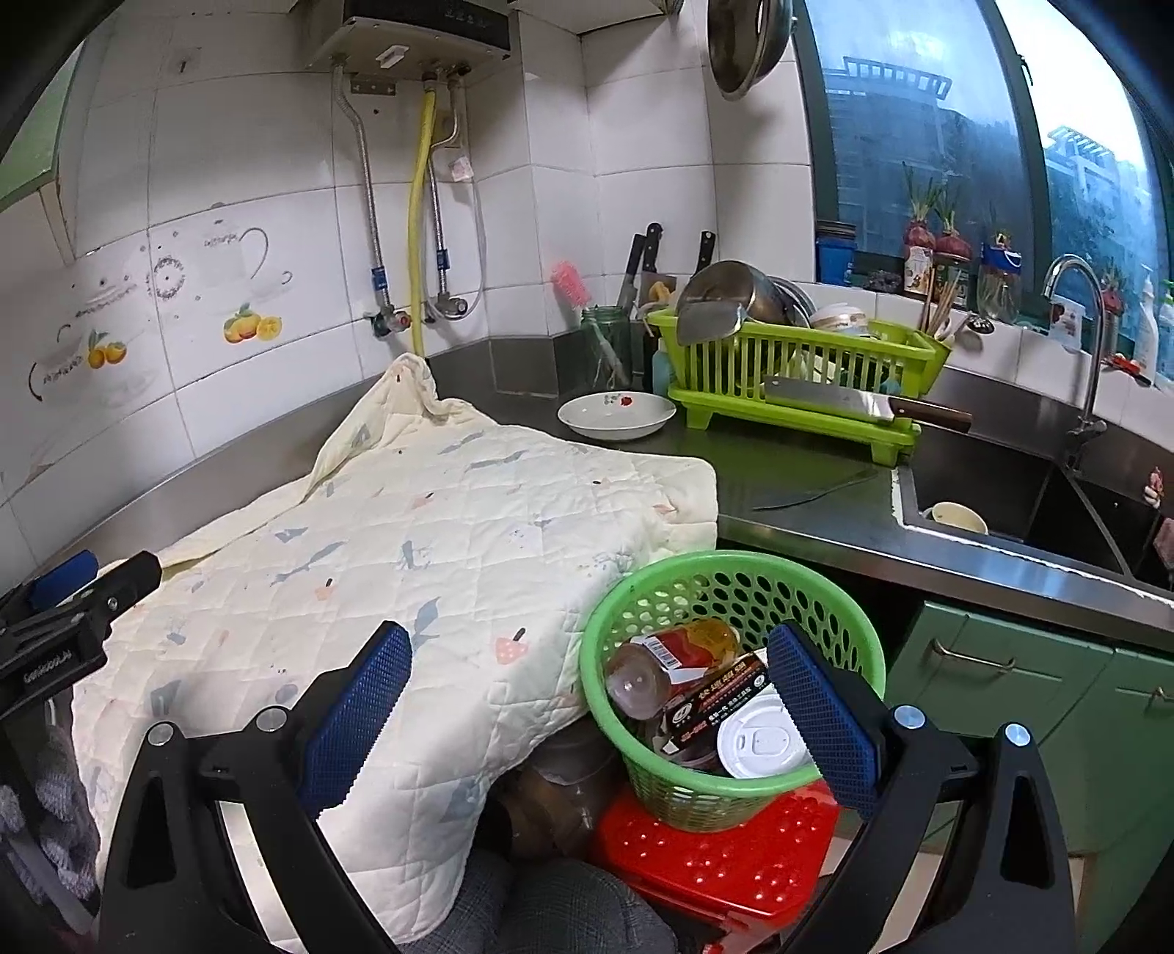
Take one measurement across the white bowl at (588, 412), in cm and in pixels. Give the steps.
Physical span ≈ 17.8 cm
Edges: (561, 421), (676, 412)
Span in pixels = √((676 - 561)² + (421 - 412)²) = 115 px
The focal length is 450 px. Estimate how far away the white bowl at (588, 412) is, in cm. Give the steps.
Depth = focal length · physical span / span in pixels = 450 · 17.8 / 115 = 69.7 cm
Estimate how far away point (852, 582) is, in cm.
42.3
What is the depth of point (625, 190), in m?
0.81
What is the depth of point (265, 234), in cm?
45.7
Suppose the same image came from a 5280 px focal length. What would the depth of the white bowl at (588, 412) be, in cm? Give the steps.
Depth = focal length · physical span / span in pixels = 5280 · 17.8 / 115 = 817.3 cm
